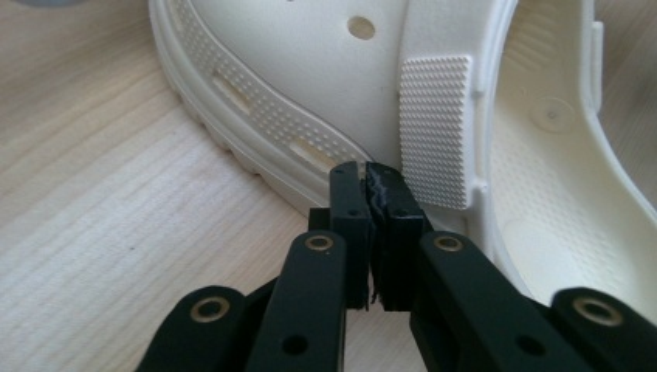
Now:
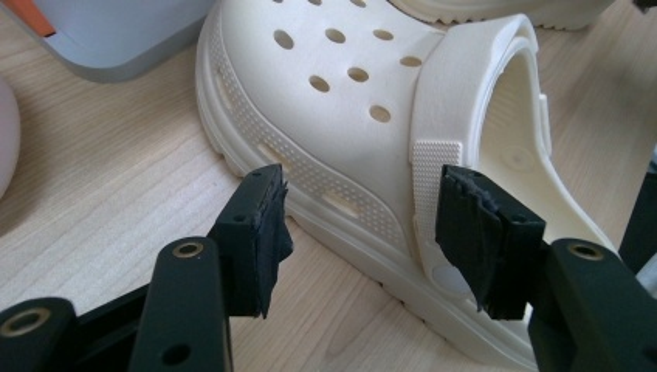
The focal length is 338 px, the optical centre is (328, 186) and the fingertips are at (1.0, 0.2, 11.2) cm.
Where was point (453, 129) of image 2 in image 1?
[460, 36]
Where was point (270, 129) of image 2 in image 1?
[222, 53]
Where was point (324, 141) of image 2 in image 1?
[287, 68]
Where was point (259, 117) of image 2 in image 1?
[209, 37]
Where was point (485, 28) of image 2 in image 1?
out of view
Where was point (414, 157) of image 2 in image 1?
[402, 83]
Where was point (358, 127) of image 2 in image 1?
[331, 47]
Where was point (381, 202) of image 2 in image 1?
[361, 151]
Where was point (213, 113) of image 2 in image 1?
[164, 40]
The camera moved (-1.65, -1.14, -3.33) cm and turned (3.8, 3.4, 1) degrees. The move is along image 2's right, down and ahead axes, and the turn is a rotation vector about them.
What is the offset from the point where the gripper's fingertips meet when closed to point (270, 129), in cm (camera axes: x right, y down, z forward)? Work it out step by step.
In image 1: (222, 53)
Lens distortion: small
With the camera's turn undone = (222, 53) rotated by (-3.8, -3.4, -1) degrees = (200, 78)
Disparity in x = 200 - 270 = -70 px
Pixels from centre = 200 - 328 = -128 px
Depth = (focal length · move right - pixels from centre · move ahead) / disparity = (338 · (-1.65) - (-128) · (-3.33)) / (-70) = (-557.7 - 426.24) / (-70) = -983.94 / (-70) = 14.1 cm
Right of the camera = (x - centre x) · depth / focal length = (270 - 328) · 14.1 / 338 = -2.4 cm
Down from the camera = (y - centre y) · depth / focal length = (129 - 186) · 14.1 / 338 = -2.4 cm
Offset = (right, down, depth) - fingertips = (-2.4, -2.4, 14.1) - (1.0, 0.2, 11.2) = (-3.4, -2.6, 2.9) cm
If I closed now, would that point be between the fingertips? no
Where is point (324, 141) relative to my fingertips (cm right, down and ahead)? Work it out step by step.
In image 1: (287, 68)
Lens distortion: small
With the camera's turn undone = (287, 68) rotated by (-3.8, -3.4, -1) degrees = (266, 93)
Disparity in x = 266 - 324 = -58 px
Pixels from centre = 266 - 328 = -62 px
Depth = (focal length · move right - pixels from centre · move ahead) / disparity = (338 · (-1.65) - (-62) · (-3.33)) / (-58) = (-557.7 - 206.46) / (-58) = -764.16 / (-58) = 13.2 cm
Right of the camera = (x - centre x) · depth / focal length = (324 - 328) · 13.2 / 338 = -0.2 cm
Down from the camera = (y - centre y) · depth / focal length = (141 - 186) · 13.2 / 338 = -1.8 cm
Offset = (right, down, depth) - fingertips = (-0.2, -1.8, 13.2) - (1.0, 0.2, 11.2) = (-1.2, -2.0, 2.0) cm
If I closed now, would that point be between the fingertips? no
